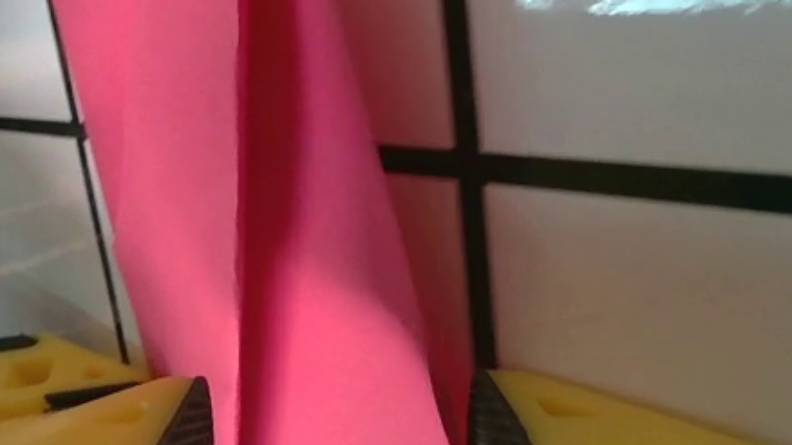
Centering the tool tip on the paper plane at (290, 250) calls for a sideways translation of 0.7 cm to the left.
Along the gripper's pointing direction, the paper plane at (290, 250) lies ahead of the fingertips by 2.2 cm.
